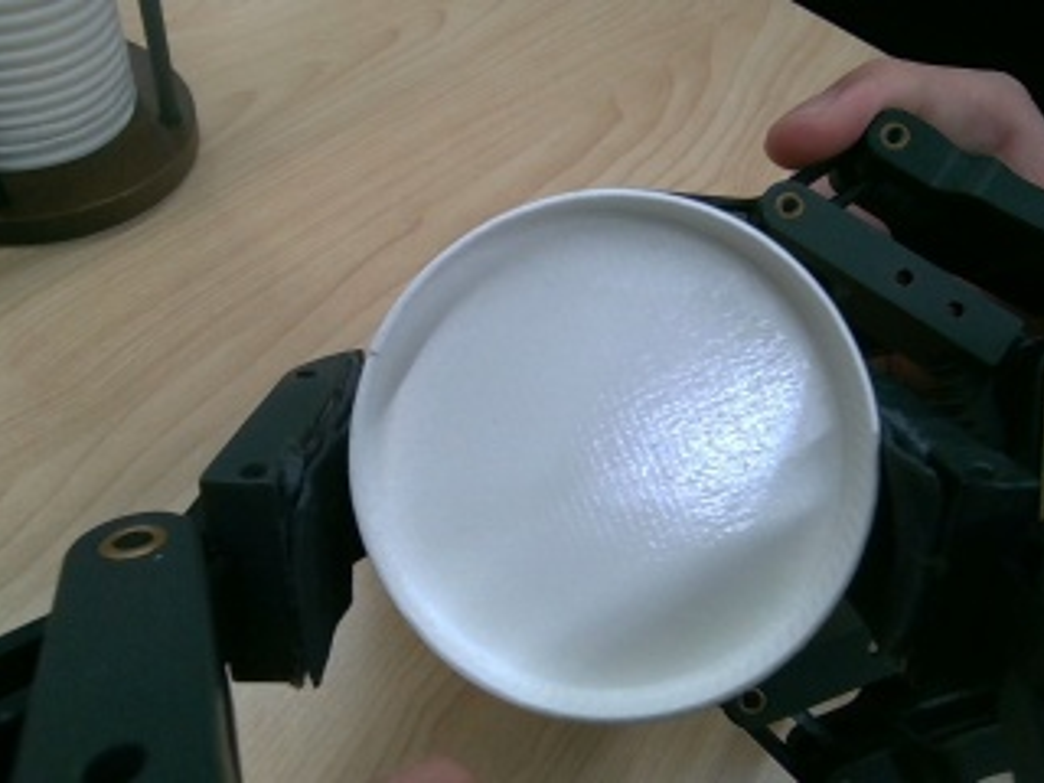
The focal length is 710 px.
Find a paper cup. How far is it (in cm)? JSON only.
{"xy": [618, 442], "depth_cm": 7.8}
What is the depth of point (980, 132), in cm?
13.8
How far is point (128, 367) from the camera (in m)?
0.205
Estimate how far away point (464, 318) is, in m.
0.085
